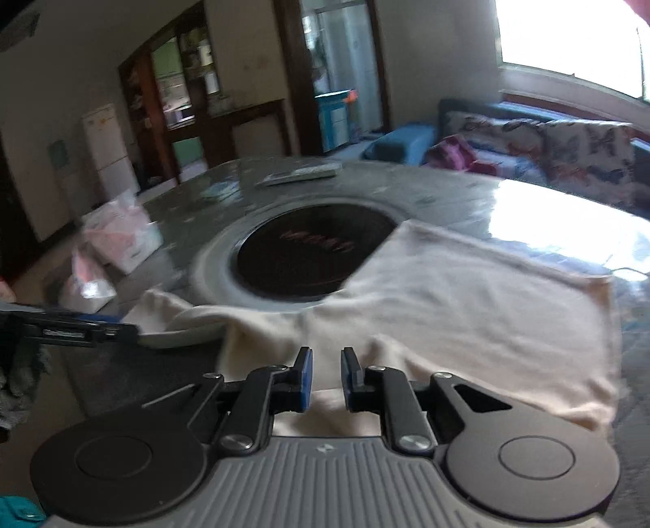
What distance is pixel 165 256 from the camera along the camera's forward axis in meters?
0.43

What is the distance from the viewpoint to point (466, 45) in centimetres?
127.0

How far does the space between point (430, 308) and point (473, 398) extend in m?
0.19

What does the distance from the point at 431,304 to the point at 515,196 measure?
1.078ft

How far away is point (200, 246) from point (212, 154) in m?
2.78

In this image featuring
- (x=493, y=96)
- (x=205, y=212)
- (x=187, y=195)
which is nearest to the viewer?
(x=205, y=212)

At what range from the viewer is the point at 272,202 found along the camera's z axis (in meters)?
0.52

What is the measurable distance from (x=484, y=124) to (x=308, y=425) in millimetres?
1783

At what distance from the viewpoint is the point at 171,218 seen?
21.89 inches

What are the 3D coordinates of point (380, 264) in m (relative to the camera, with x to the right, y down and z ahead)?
(0.060, -0.020, 0.325)

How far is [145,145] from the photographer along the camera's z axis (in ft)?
11.40

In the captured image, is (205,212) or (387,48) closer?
(205,212)

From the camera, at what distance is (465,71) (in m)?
1.39

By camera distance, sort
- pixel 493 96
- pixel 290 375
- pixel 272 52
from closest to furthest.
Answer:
pixel 290 375, pixel 493 96, pixel 272 52

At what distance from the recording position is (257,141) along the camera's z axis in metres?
2.44

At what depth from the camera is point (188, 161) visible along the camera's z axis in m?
3.61

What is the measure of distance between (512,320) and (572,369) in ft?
0.24

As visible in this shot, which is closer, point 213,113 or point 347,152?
point 213,113

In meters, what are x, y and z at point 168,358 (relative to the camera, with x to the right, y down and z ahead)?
(-0.153, 0.074, 0.260)

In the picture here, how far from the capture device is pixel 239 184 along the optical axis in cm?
64.3

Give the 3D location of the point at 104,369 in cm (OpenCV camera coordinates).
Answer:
(-23.9, 9.5, 25.3)

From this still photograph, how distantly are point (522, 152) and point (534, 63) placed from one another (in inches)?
48.20
